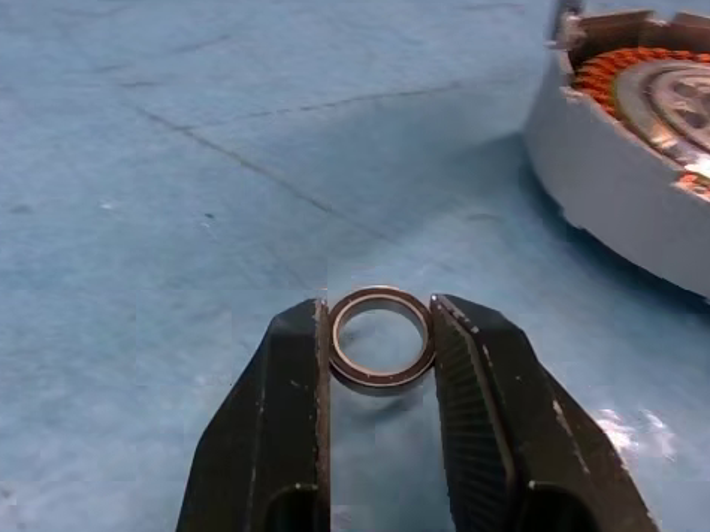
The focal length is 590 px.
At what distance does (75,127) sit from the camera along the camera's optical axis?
15.5 cm

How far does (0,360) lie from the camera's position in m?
0.11

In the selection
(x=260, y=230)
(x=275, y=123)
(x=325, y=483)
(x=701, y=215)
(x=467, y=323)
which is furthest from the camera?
(x=275, y=123)

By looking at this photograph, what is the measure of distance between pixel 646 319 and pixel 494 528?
0.09 meters

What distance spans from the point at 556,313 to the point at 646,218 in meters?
0.03

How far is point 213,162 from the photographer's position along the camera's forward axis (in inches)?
6.11

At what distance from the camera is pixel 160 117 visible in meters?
0.17

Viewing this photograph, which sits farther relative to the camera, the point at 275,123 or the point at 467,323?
the point at 275,123

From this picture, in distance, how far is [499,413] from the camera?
0.232 feet

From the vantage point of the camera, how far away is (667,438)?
0.12 m

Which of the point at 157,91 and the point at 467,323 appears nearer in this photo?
the point at 467,323

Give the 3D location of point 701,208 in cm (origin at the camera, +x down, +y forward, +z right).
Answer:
(-1.1, 12.0, 6.9)

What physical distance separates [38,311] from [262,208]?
0.06 metres

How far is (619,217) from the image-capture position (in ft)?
0.43

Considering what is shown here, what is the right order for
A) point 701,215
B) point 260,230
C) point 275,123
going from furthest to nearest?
point 275,123, point 260,230, point 701,215

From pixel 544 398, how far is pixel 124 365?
0.255 ft

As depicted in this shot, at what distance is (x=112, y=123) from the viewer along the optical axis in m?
0.16

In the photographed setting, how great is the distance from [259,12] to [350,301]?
147 millimetres

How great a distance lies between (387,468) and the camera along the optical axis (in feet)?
0.34

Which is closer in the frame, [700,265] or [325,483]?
[325,483]

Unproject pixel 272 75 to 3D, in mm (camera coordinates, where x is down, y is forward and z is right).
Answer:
(-61, 187, -26)

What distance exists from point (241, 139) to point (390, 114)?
48mm

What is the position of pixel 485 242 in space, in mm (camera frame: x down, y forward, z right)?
(-6, 150, 32)
